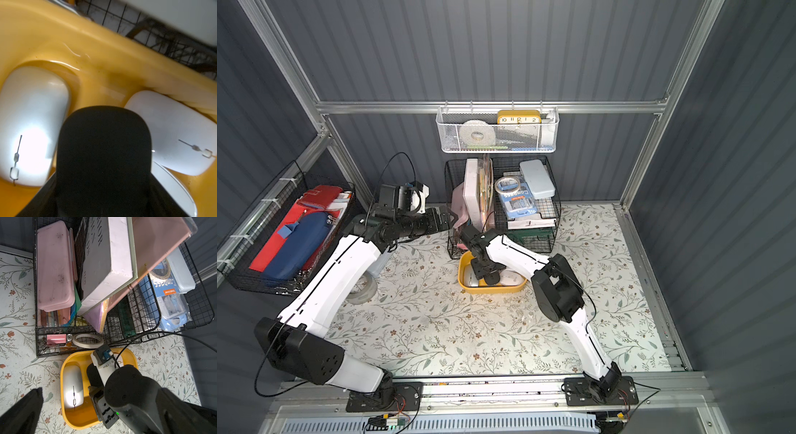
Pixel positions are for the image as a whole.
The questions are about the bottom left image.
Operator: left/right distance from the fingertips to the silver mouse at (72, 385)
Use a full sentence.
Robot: The horizontal offset in the image from the tool tip to the silver mouse at (72, 385) is 2.6 in left.
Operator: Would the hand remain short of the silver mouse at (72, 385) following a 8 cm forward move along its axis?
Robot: Yes
